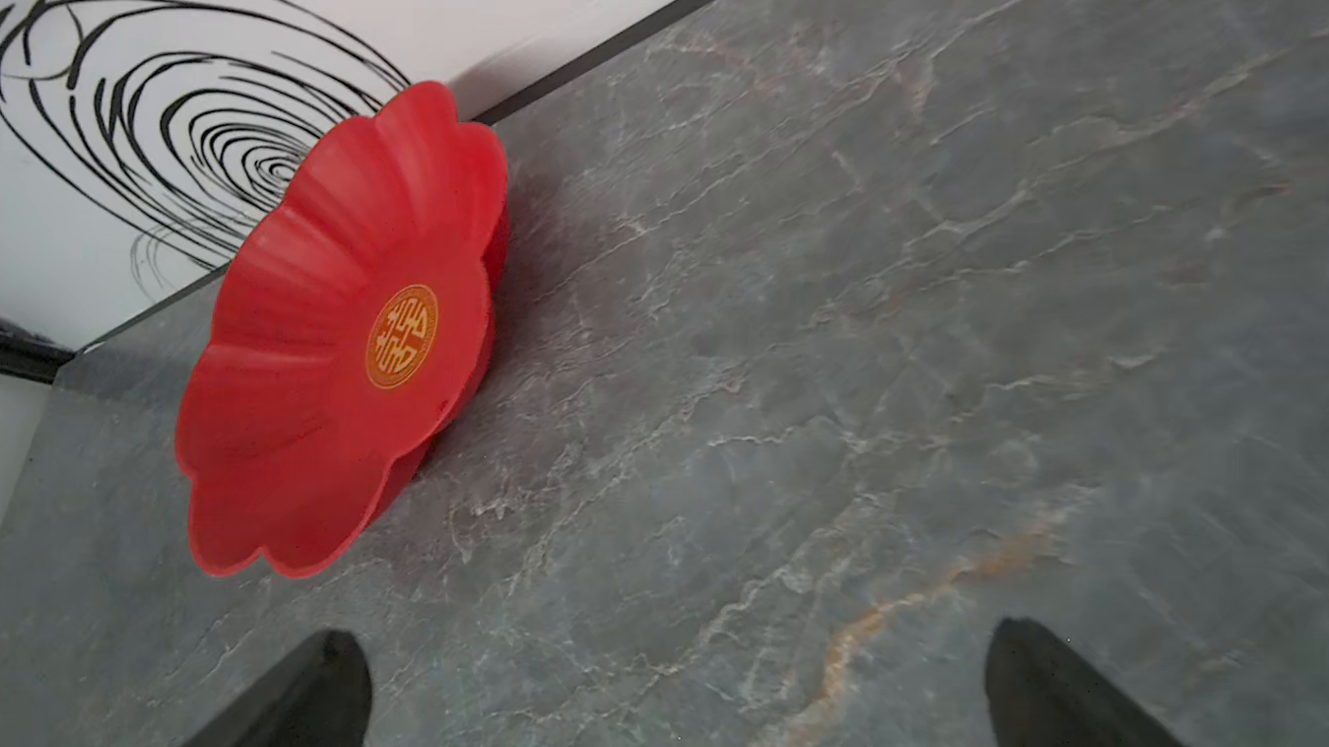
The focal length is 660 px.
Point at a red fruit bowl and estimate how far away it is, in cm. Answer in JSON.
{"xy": [352, 322], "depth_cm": 42.3}
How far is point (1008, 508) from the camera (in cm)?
20.0
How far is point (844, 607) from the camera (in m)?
0.21
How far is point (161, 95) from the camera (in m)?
0.46
